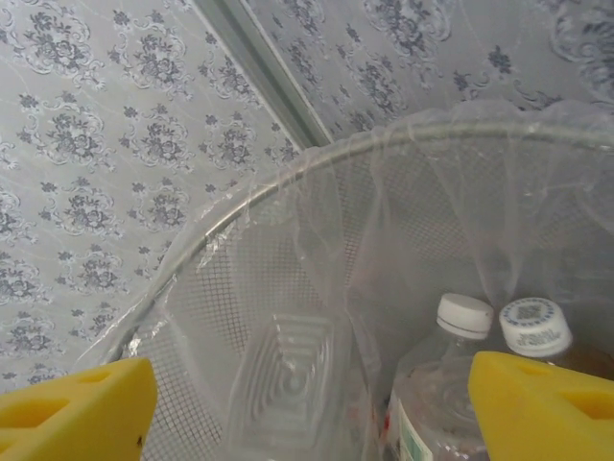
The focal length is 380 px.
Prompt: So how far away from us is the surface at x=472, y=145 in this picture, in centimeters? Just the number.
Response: 14.7

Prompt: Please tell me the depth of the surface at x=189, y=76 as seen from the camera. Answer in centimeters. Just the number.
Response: 40.5

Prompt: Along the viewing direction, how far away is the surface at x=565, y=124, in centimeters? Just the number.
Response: 12.1

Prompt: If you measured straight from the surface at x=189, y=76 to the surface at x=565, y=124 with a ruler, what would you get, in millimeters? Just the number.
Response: 379

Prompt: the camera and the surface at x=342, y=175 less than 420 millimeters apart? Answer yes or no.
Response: Yes

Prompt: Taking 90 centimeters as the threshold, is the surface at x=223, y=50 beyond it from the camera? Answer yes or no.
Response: No

